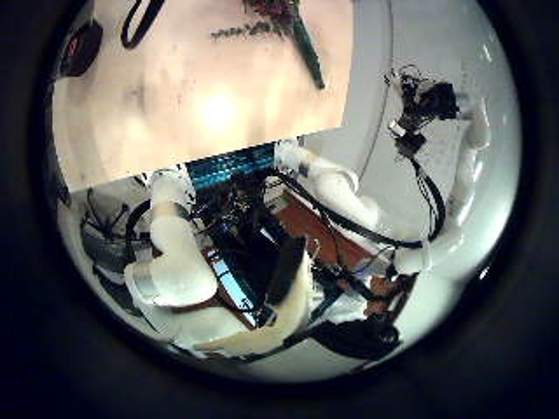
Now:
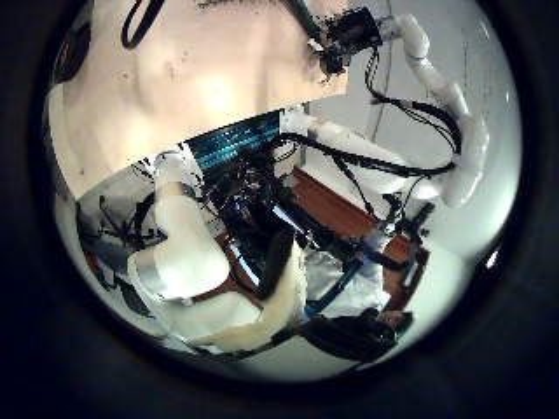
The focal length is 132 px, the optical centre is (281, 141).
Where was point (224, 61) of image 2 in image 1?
[230, 93]
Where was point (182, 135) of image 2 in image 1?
[182, 157]
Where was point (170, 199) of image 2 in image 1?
[166, 218]
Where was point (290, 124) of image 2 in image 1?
[284, 156]
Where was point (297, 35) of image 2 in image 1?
[301, 72]
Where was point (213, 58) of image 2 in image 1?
[220, 89]
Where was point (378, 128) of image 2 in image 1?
[369, 160]
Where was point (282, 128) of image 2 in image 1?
[276, 159]
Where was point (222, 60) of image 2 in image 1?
[228, 91]
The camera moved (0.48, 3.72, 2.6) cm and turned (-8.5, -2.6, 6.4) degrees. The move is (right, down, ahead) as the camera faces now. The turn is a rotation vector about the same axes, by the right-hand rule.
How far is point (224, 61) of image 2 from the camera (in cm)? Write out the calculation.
In image 1: (230, 93)
Lens distortion: too large to triangulate
Estimated depth ≈ 26.4 cm
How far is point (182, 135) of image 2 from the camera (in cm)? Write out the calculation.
In image 1: (182, 157)
Lens distortion: too large to triangulate
Estimated depth ≈ 26.4 cm
